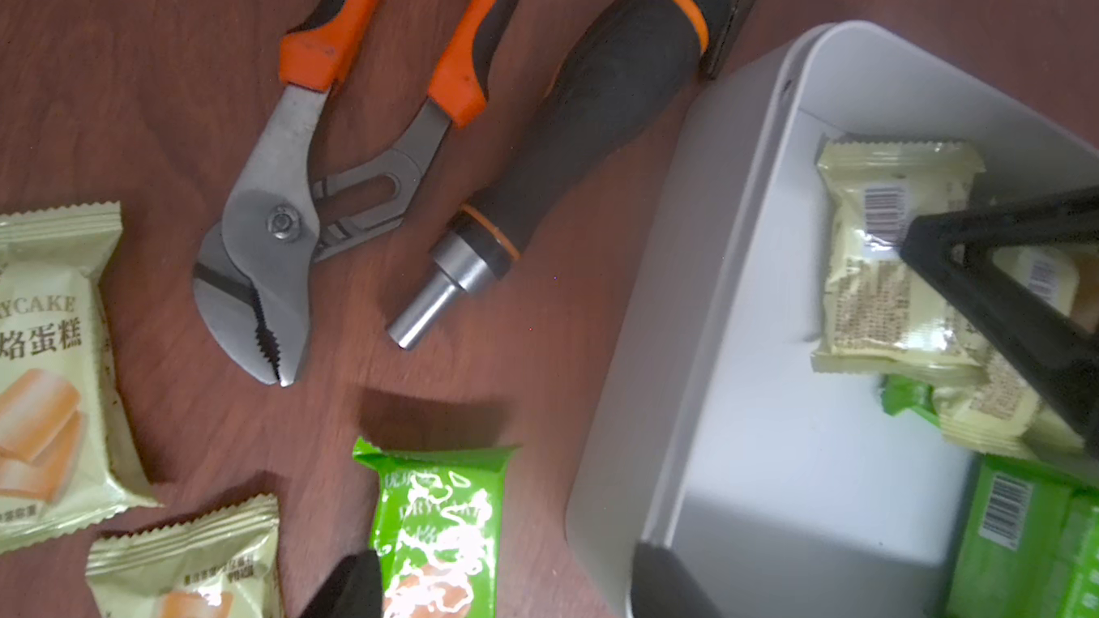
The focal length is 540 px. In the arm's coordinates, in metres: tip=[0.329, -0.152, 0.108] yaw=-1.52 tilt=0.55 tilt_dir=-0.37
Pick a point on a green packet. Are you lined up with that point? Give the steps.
Green packet: at (438, 500)
Spot straight below the gripper: (447, 421)
Error right in the image ≈ -0.005 m
Error up in the image ≈ -0.019 m
Image right, in the arm's axes = (cos(yaw), sin(yaw)) = (cos(-1.52), sin(-1.52)) = (0.051, -0.999)
Image up, in the arm's axes = (-sin(yaw), cos(yaw)) = (0.999, 0.051)
Move = error right × image right + error up × image up = -0.005 × (0.051, -0.999) + (-0.019) × (0.999, 0.051) = (-0.019, 0.004) m
Target = tip + move = (0.329, -0.152) + (-0.019, 0.004) = (0.310, -0.148) m
Length of the move = √((-0.019)² + 0.004²) = 0.019 m
Lined up (within 0.02 m)? 0.019 < 0.02, so yes
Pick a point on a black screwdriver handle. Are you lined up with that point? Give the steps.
Black screwdriver handle: at (633, 58)
Spot straight below the gripper: (447, 421)
Error right in the image ≈ 0.053 m
Error up in the image ≈ 0.109 m
Image right, in the arm's axes = (cos(yaw), sin(yaw)) = (cos(-1.52), sin(-1.52)) = (0.051, -0.999)
Image up, in the arm's axes = (-sin(yaw), cos(yaw)) = (0.999, 0.051)
Move = error right × image right + error up × image up = 0.053 × (0.051, -0.999) + 0.109 × (0.999, 0.051) = (0.112, -0.047) m
Target = tip + move = (0.329, -0.152) + (0.112, -0.047) = (0.441, -0.199) m
Length of the move = √(0.112² + (-0.047)²) = 0.121 m
Lined up (within 0.02 m)? 0.121 ≥ 0.02, so no
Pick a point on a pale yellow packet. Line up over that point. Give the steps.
Pale yellow packet: at (28, 426)
Spot straight below the gripper: (447, 421)
Error right in the image ≈ -0.115 m
Error up in the image ≈ 0.010 m
Image right, in the arm's axes = (cos(yaw), sin(yaw)) = (cos(-1.52), sin(-1.52)) = (0.051, -0.999)
Image up, in the arm's axes = (-sin(yaw), cos(yaw)) = (0.999, 0.051)
Move = error right × image right + error up × image up = -0.115 × (0.051, -0.999) + 0.010 × (0.999, 0.051) = (0.004, 0.115) m
Target = tip + move = (0.329, -0.152) + (0.004, 0.115) = (0.333, -0.037) m
Length of the move = √(0.004² + 0.115²) = 0.115 m
Lined up already (within 0.02 m)? 0.115 ≥ 0.02, so no
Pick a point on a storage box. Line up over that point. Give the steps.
Storage box: at (746, 460)
Spot straight below the gripper: (447, 421)
Error right in the image ≈ 0.116 m
Error up in the image ≈ -0.021 m
Image right, in the arm's axes = (cos(yaw), sin(yaw)) = (cos(-1.52), sin(-1.52)) = (0.051, -0.999)
Image up, in the arm's axes = (-sin(yaw), cos(yaw)) = (0.999, 0.051)
Move = error right × image right + error up × image up = 0.116 × (0.051, -0.999) + (-0.021) × (0.999, 0.051) = (-0.015, -0.117) m
Target = tip + move = (0.329, -0.152) + (-0.015, -0.117) = (0.314, -0.269) m
Length of the move = √((-0.015)² + (-0.117)²) = 0.118 m
Lined up already (within 0.02 m)? 0.118 ≥ 0.02, so no
